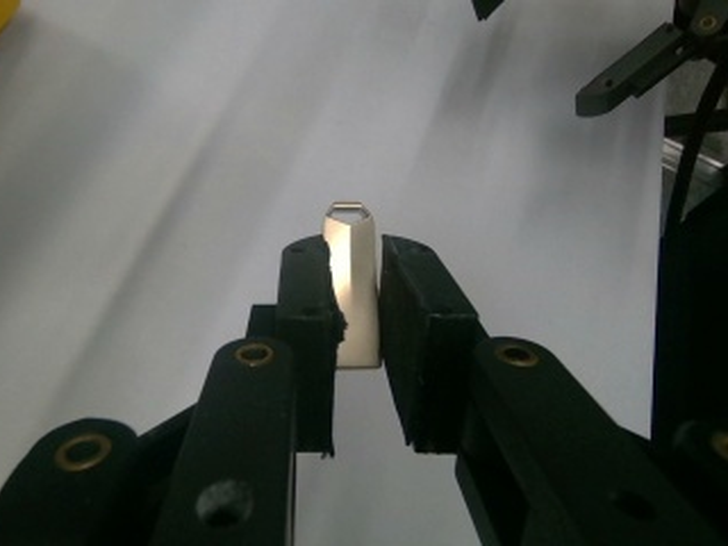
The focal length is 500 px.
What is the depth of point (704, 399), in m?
0.253
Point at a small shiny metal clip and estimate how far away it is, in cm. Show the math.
Position in the image: (346, 228)
Edge pixels: (348, 202), (354, 366)
Size in pixels = √((354 - 348)² + (366 - 202)²) = 164 px
Real size ≈ 3.3 cm
Depth = focal length · real size / size in pixels = 500 · 3.3 / 164 = 10.1 cm
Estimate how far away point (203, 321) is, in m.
0.206
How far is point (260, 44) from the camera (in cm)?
26.7
